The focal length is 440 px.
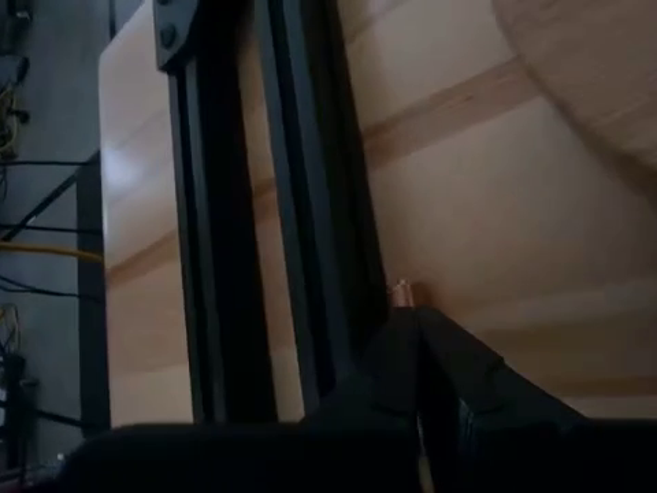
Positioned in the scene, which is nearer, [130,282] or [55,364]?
[130,282]

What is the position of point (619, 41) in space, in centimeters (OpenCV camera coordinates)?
(4.4, -3.1, 6.3)

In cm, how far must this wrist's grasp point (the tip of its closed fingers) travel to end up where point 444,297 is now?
1.4

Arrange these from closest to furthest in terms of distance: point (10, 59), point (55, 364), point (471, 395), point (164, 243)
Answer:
point (471, 395)
point (164, 243)
point (55, 364)
point (10, 59)

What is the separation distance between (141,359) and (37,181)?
9.978 feet

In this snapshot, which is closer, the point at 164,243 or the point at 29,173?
the point at 164,243

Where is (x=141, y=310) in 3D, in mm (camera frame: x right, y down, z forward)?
(-92, 32, 228)

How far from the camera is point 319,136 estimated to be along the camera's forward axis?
0.416 ft

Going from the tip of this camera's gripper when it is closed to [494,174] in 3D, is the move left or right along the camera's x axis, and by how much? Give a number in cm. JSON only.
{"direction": "right", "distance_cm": 2.2}

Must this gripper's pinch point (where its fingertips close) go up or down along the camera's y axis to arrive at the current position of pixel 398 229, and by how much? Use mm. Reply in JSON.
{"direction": "up", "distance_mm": 25}

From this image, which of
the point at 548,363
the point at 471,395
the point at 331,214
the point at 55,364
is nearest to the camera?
the point at 471,395

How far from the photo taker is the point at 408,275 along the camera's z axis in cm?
12.3

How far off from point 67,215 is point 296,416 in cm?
255.3

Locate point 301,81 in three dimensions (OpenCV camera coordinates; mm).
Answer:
(-7, -49, 132)

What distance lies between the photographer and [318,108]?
0.424 ft

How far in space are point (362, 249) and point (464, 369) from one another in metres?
0.060

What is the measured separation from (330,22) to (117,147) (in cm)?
17.0

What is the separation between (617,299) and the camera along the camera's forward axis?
0.285ft

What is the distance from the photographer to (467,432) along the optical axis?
62mm

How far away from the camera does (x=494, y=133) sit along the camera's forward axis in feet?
0.355

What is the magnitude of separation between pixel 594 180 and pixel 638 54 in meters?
0.036

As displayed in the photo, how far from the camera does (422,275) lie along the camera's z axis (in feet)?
0.393

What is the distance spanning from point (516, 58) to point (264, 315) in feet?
0.378

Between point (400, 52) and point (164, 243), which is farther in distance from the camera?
point (164, 243)

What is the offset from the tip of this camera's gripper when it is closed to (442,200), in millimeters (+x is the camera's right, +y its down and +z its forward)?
(11, -32, 9)

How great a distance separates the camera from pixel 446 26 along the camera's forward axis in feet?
0.393

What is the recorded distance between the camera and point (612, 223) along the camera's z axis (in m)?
0.089
